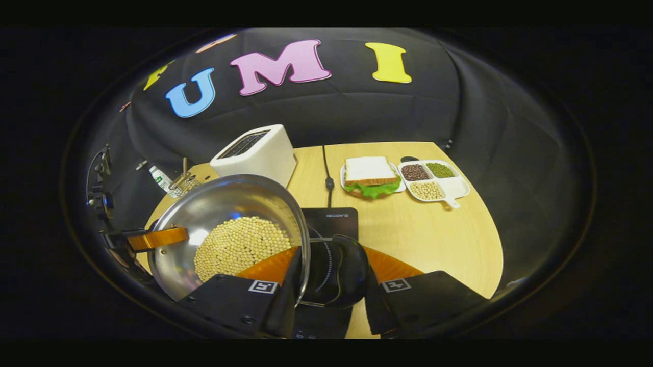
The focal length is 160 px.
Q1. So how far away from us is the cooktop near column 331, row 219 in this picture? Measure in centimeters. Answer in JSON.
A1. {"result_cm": 22.1}

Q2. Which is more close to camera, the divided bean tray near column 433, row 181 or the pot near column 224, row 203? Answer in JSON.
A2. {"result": "pot"}

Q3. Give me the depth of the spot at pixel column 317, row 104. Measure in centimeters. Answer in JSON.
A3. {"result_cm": 46.2}

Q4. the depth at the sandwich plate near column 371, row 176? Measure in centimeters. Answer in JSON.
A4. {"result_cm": 27.4}

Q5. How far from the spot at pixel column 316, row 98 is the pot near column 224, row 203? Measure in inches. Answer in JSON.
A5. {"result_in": 19.1}

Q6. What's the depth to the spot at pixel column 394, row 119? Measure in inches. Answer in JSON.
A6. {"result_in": 19.2}

